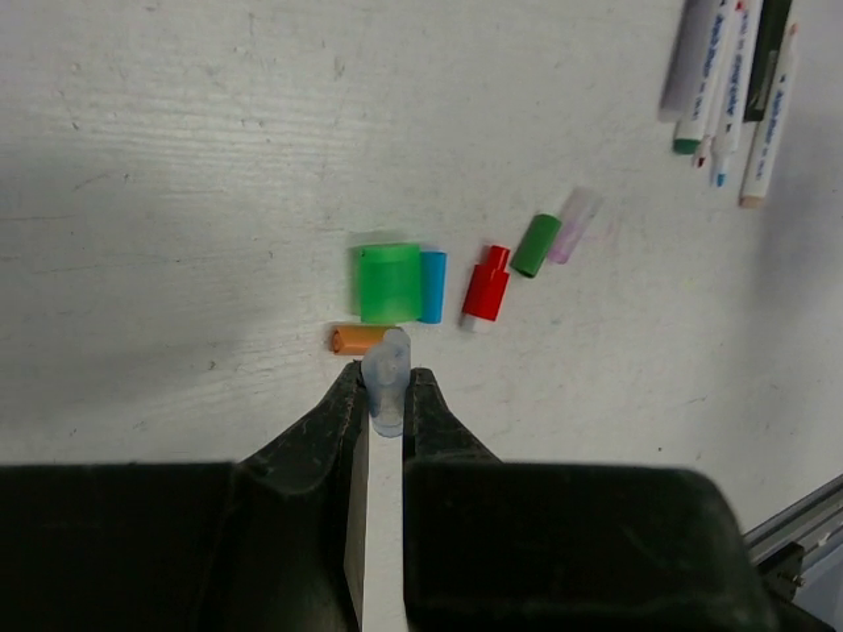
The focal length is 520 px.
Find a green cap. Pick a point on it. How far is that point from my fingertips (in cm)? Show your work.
Where the fingertips would meet: at (393, 379), depth ≈ 14.9 cm
Green cap: at (387, 269), depth ≈ 20.3 cm
Ahead = object depth − fingertip depth = 20.3 − 14.9 = 5.4 cm
Right of the fingertips ≈ -0.4 cm
Down from the fingertips ≈ -3.7 cm
Straight-line distance = √(ahead² + right² + down²) = √(5.4² + (-0.4)² + (-3.7)²) = 6.6 cm
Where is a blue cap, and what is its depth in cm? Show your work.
Position in the image: (435, 262)
Edges: (431, 323), (434, 252)
Span in pixels = √((434 − 431)² + (323 − 252)²) = 71 px
Physical span ≈ 3.0 cm
Depth = focal length × physical span / span in pixels = 520 × 3.0 / 71 = 22.0 cm
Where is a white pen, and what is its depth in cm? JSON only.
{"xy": [768, 134], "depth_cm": 32.6}
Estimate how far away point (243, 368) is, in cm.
19.6
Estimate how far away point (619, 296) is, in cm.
29.9
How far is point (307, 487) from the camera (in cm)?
6.5
